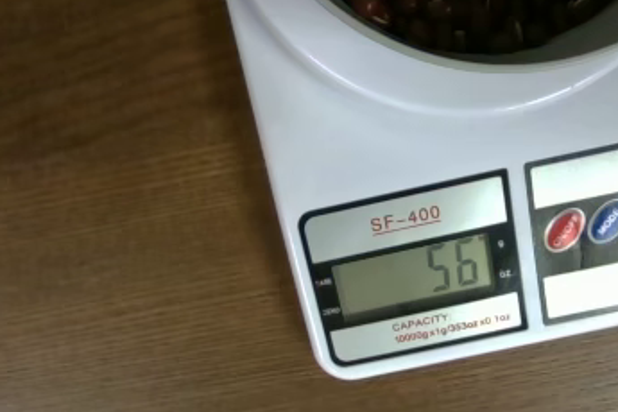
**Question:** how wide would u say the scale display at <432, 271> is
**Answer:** 1.8 cm.

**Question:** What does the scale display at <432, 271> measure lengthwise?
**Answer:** 5.2 cm.

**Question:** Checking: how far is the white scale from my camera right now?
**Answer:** 18.6 cm.

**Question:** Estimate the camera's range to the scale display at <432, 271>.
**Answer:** 19.4 cm.

